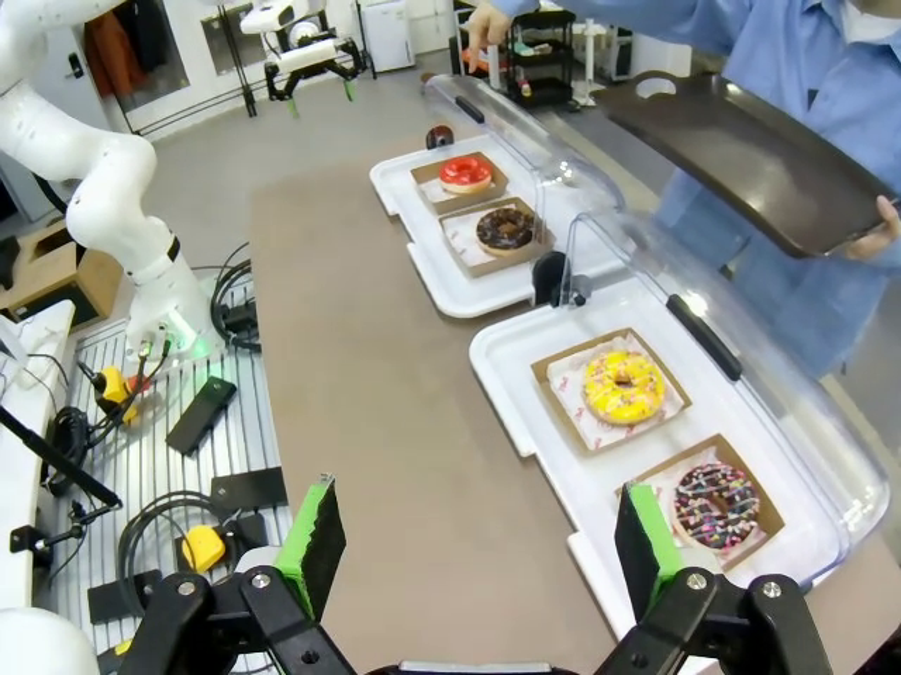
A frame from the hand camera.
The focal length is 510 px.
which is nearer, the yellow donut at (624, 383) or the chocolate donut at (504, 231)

yellow donut

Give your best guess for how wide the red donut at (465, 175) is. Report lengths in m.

0.089

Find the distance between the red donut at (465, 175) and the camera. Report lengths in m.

0.857

